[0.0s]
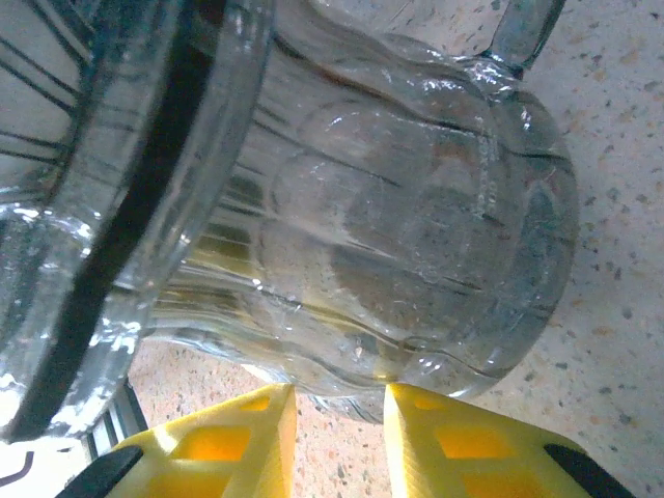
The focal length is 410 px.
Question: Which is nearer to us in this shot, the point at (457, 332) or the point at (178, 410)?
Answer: point at (457, 332)

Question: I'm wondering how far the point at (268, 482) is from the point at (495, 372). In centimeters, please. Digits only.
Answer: 6.4

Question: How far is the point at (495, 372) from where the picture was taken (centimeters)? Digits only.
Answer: 10.1

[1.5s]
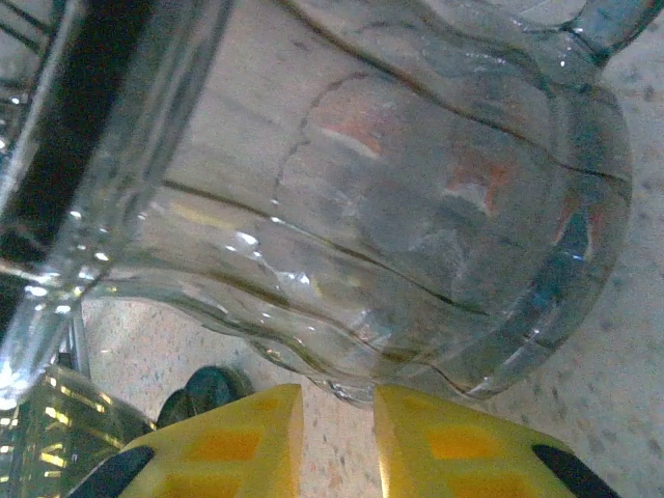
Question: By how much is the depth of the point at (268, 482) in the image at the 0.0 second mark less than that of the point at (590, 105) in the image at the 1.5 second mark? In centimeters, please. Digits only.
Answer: 3.6

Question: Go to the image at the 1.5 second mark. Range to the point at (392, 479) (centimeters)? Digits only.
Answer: 7.4

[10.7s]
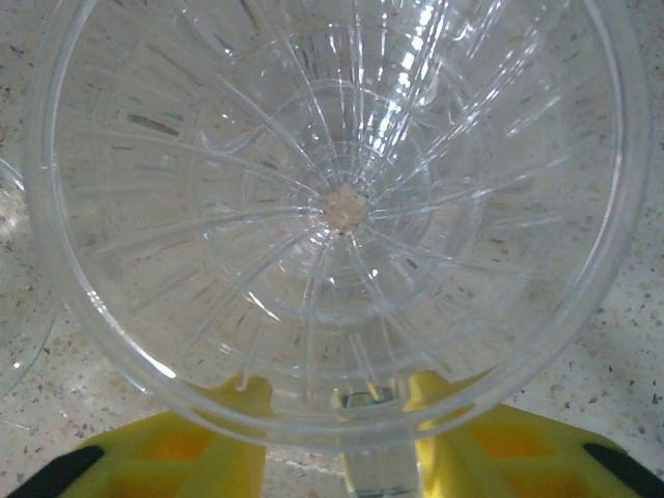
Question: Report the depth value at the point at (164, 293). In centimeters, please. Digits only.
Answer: 14.9

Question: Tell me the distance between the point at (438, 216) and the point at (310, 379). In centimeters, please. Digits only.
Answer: 7.4

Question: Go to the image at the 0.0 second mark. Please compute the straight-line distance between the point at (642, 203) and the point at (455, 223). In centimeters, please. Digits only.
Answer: 4.6

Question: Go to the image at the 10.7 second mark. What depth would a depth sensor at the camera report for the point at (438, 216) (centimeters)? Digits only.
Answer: 14.5

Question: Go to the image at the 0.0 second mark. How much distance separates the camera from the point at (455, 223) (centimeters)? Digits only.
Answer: 8.8

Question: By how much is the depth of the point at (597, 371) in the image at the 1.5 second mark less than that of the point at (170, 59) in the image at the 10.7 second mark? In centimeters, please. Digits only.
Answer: 7.0

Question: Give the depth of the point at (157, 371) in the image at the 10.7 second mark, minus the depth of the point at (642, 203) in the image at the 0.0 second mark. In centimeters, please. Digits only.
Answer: 5.4

